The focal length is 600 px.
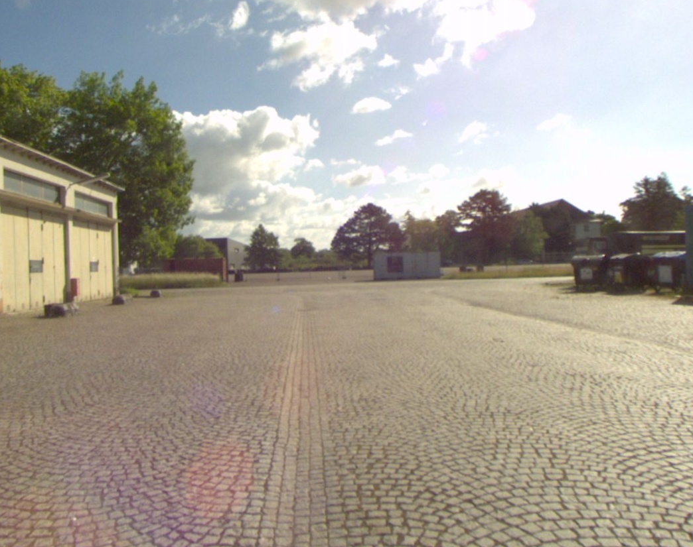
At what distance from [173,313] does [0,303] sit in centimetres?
533

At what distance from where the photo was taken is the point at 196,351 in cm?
1129

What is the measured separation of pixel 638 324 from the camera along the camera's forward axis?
45.3 feet

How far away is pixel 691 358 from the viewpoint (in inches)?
380

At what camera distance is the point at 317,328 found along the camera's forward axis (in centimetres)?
1521

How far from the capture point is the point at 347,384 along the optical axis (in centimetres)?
797

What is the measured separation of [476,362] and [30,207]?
693 inches

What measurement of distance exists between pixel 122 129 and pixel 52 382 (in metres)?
26.8

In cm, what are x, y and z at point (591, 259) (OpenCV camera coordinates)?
(995, -59, 2563)

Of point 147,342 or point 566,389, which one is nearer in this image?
point 566,389

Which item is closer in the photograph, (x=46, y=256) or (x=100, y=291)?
(x=46, y=256)

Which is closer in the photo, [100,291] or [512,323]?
[512,323]

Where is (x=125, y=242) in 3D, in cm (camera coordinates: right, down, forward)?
(-1228, -173, 3255)

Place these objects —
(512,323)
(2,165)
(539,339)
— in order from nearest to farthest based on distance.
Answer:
(539,339) < (512,323) < (2,165)

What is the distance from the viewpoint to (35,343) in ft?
41.9

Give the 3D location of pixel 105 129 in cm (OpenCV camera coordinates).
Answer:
(-1547, -915, 3737)

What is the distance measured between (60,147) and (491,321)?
88.7ft

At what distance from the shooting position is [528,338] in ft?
39.3

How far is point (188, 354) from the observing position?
11.0 meters

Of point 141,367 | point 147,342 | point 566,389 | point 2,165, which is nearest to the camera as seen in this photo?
point 566,389

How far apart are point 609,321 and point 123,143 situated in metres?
27.6

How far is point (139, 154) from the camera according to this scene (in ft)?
108

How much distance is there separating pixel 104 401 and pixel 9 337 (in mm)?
8313
